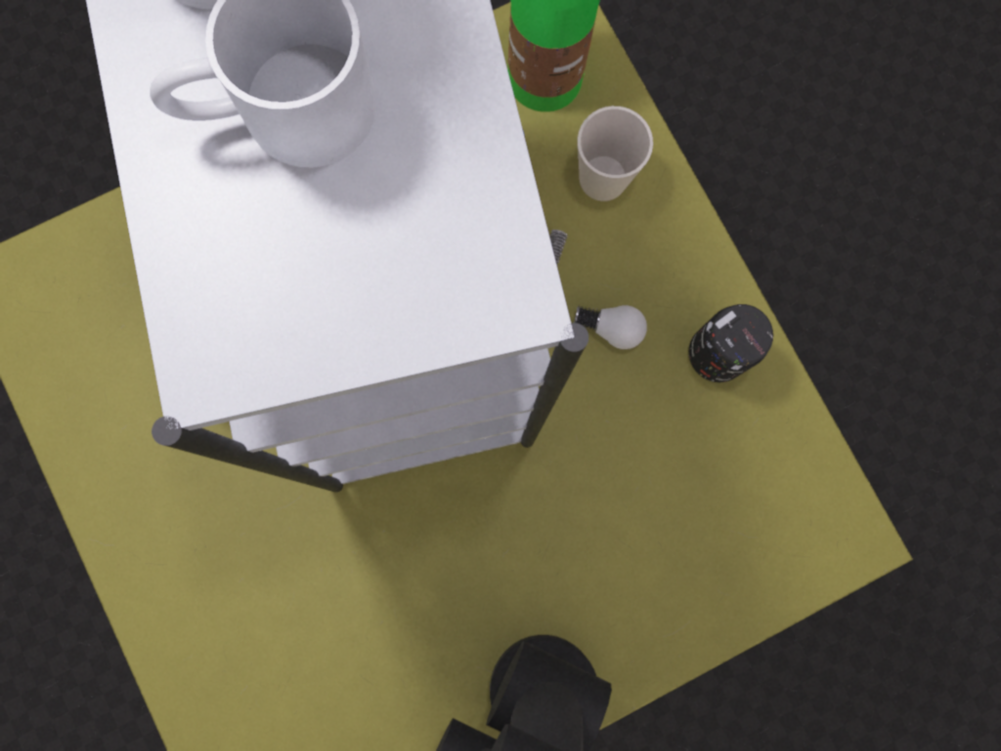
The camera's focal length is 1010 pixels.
camera depth of the bulb located at (615, 325) - 108.7 cm.
spatial distance the mug located at (282, 70) to the jar located at (730, 343) - 60.0 cm.
depth reading for the cup located at (612, 151) - 114.3 cm.
the jar located at (730, 343) camera distance - 101.1 cm.
point (196, 599) to the mug located at (282, 70) depth separation - 53.8 cm.
